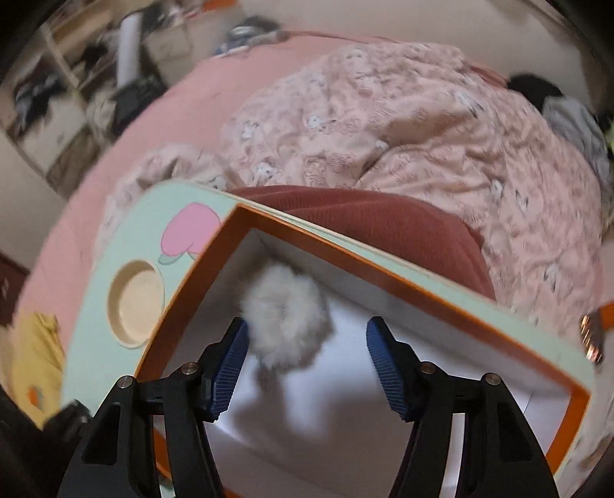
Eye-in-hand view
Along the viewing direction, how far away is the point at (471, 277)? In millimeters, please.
Around 160 mm.
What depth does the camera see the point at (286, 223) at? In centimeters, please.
It's 9.2 cm away.
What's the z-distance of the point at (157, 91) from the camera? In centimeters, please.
That's 98.0 cm.
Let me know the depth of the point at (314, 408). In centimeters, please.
Around 12.4 cm.
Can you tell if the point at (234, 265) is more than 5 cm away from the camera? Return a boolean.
true
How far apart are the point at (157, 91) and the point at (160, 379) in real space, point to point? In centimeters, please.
That's roughly 169.2 cm.
